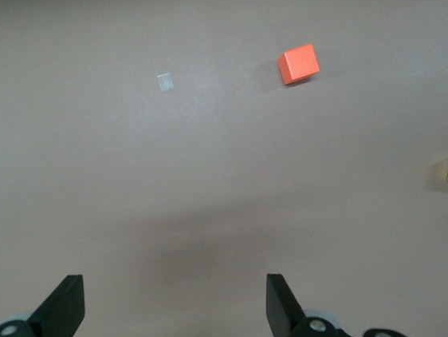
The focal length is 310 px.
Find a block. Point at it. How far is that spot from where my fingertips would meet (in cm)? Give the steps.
Where the fingertips would meet: at (176, 281), depth ≈ 16.4 cm
Block: at (298, 64), depth ≈ 52.0 cm
Forward = object depth - fingertip depth = 52.0 - 16.4 = 35.6 cm
Right of the fingertips ≈ 18.4 cm
Down from the fingertips ≈ -23.0 cm
Straight-line distance = √(forward² + right² + down²) = √(35.6² + 18.4² + (-23.0)²) = 46.2 cm
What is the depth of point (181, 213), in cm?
58.9
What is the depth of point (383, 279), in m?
0.594
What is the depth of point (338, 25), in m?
0.559
